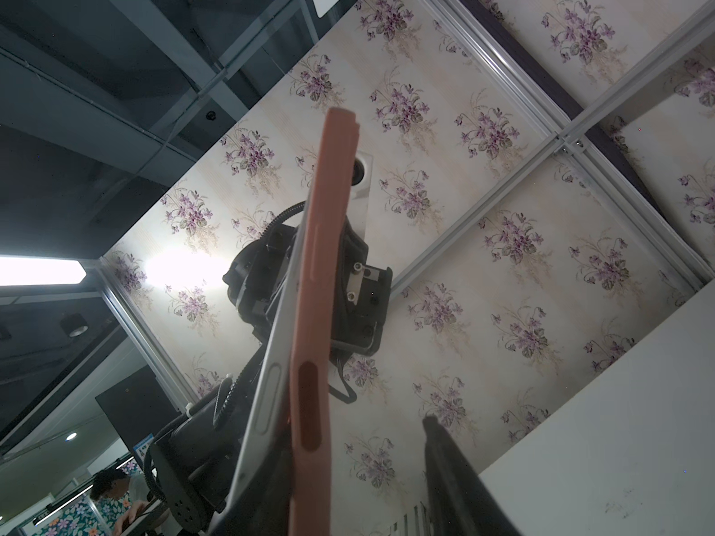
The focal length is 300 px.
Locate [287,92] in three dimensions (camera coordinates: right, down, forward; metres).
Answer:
(-0.174, -0.405, 0.748)

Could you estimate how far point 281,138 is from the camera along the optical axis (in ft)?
2.453

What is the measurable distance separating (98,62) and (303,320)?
295.1 cm

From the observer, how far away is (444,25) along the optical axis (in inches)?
27.64

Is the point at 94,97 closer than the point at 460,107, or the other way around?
the point at 460,107

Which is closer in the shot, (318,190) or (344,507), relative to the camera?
(318,190)

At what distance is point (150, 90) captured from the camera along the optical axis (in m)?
2.220

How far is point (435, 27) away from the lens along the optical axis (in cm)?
70.8

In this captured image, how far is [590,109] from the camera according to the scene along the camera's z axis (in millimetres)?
536

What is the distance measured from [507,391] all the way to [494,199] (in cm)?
40.0

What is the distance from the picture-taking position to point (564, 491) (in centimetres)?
46.6

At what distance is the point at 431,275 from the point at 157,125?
8.066 feet

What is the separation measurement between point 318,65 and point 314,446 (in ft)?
2.740

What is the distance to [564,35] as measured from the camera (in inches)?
23.17

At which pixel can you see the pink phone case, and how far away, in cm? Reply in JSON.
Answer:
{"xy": [321, 278], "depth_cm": 9.2}

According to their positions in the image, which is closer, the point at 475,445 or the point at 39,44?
the point at 475,445

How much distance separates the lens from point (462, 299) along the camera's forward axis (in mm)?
701

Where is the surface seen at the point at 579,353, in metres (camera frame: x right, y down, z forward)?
(0.485, 0.175, 0.665)
